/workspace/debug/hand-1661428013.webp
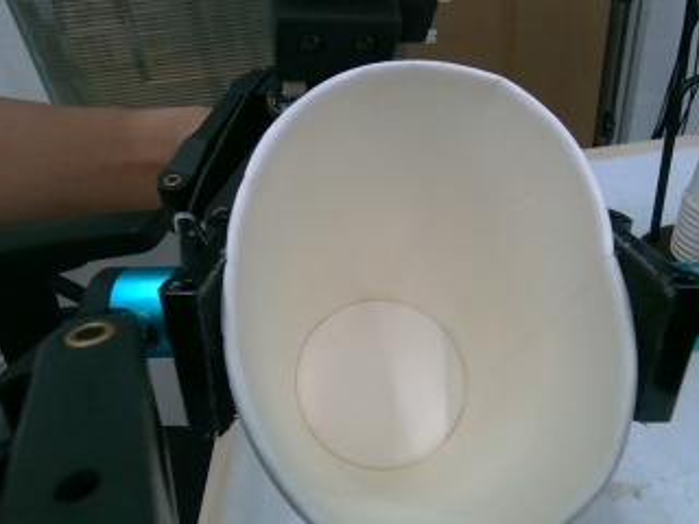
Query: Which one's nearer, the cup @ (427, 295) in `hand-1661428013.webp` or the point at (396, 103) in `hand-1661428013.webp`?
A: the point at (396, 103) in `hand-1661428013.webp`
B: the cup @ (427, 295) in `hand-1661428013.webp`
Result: A: the point at (396, 103) in `hand-1661428013.webp`
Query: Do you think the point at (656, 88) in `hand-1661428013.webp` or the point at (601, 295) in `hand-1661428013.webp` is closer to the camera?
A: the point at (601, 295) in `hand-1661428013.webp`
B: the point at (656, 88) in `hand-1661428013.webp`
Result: A: the point at (601, 295) in `hand-1661428013.webp`
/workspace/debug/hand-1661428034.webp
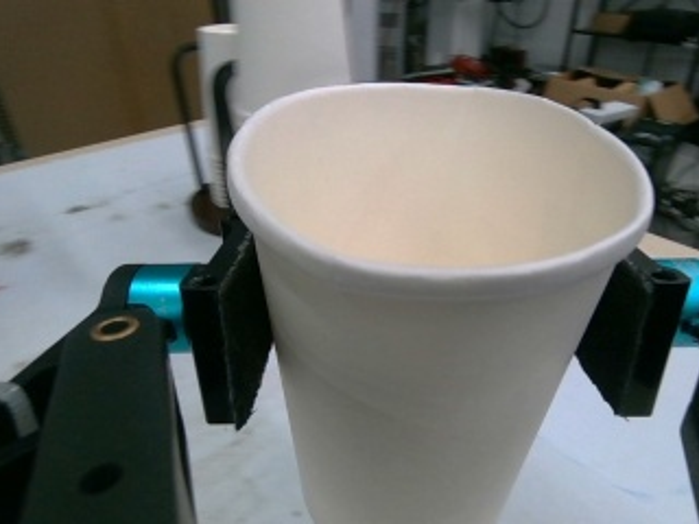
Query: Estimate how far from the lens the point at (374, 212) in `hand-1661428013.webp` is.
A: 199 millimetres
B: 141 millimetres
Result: B: 141 millimetres
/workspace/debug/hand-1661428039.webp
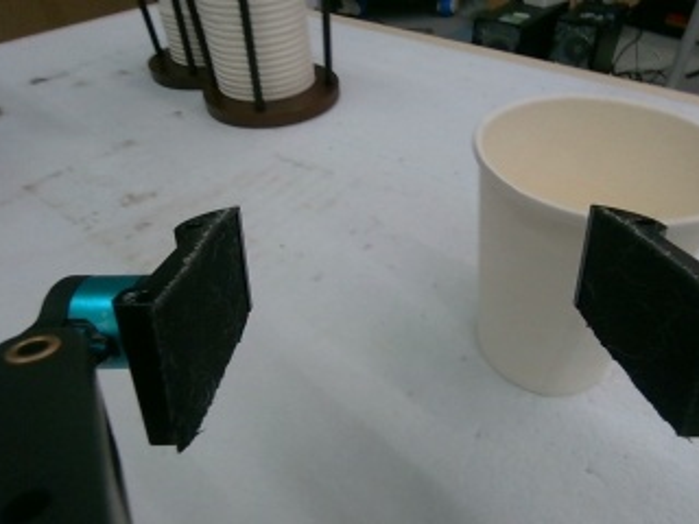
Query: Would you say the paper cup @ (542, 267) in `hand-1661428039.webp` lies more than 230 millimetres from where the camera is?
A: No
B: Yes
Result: A: No
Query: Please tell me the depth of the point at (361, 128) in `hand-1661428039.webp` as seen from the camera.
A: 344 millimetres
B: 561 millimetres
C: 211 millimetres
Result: A: 344 millimetres
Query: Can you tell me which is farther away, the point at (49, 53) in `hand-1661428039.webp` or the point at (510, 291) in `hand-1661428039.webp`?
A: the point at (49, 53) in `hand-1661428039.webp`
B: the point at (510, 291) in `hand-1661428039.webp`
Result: A: the point at (49, 53) in `hand-1661428039.webp`
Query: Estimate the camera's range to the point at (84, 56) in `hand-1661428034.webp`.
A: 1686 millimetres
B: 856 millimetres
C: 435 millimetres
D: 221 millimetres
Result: A: 1686 millimetres
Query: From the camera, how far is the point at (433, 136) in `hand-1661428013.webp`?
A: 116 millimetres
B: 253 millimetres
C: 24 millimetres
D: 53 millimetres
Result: A: 116 millimetres
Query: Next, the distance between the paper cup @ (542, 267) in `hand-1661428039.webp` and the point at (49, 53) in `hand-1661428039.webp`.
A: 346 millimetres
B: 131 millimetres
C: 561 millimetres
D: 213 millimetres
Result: C: 561 millimetres
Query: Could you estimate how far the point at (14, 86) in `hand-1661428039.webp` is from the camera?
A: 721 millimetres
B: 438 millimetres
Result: B: 438 millimetres
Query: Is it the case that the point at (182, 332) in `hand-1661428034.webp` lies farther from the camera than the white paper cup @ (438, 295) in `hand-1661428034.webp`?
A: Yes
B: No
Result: A: Yes
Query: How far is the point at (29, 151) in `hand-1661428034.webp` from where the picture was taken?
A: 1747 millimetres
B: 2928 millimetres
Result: A: 1747 millimetres
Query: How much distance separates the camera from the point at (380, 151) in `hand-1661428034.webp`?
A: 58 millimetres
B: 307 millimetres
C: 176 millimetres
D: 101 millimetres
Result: D: 101 millimetres
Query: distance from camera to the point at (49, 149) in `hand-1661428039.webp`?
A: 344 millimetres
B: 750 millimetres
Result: A: 344 millimetres
